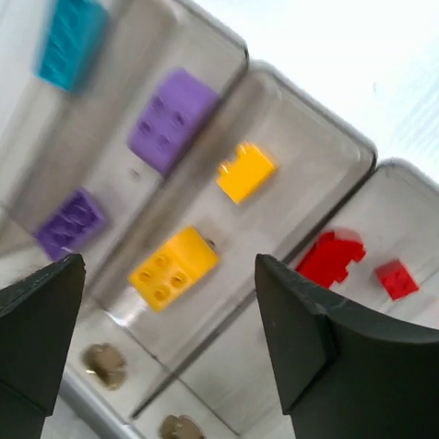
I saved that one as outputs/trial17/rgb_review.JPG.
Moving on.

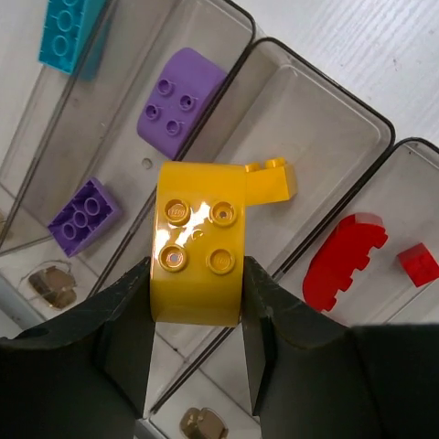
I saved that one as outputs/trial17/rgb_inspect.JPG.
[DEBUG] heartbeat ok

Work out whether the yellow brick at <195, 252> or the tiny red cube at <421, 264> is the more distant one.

The tiny red cube

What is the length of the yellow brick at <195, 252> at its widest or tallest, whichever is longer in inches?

2.2 inches

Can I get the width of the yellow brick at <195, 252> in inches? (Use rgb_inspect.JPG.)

1.2 inches

